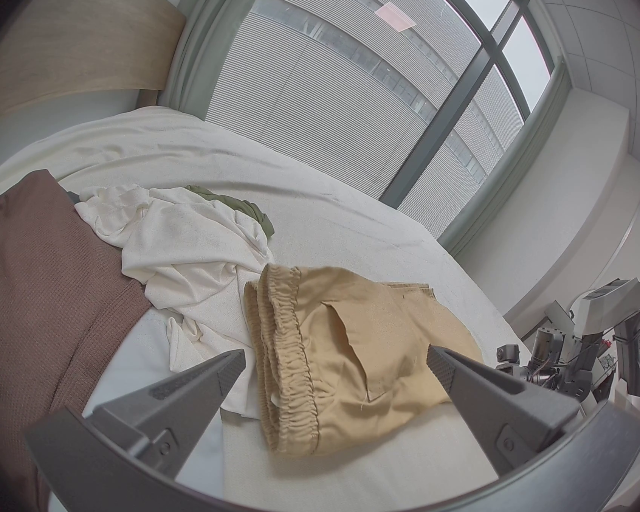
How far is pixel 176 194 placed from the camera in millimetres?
255

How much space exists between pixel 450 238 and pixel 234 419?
188.7cm

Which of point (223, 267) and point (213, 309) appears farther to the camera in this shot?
point (223, 267)

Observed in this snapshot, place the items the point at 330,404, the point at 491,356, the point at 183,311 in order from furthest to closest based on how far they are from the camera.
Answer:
1. the point at 491,356
2. the point at 183,311
3. the point at 330,404

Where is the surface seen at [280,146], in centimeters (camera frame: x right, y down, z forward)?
(-23.6, -63.5, 103.2)

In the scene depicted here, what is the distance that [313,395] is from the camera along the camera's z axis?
119mm

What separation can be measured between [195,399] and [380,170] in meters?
1.47

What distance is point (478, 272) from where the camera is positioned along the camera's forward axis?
5.037ft

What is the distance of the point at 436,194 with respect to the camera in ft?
4.52

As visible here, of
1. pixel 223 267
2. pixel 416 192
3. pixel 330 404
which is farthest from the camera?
pixel 416 192

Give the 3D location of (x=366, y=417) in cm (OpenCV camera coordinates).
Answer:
(3.7, 13.5, 13.2)

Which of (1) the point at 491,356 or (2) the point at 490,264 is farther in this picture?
(2) the point at 490,264

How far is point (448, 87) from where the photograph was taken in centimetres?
94.0

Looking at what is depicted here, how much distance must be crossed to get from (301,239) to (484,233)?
201.9 centimetres

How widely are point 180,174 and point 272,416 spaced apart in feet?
1.42

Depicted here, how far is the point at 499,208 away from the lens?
1404 mm

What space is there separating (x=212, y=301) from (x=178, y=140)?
0.57m

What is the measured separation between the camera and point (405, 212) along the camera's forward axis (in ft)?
4.73

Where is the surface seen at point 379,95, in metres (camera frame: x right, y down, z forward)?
(0.352, -0.988, 0.951)

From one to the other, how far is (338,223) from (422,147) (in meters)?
1.15

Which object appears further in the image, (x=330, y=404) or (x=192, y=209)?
(x=192, y=209)

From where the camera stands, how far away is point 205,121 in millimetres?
831

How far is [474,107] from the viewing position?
3.074ft
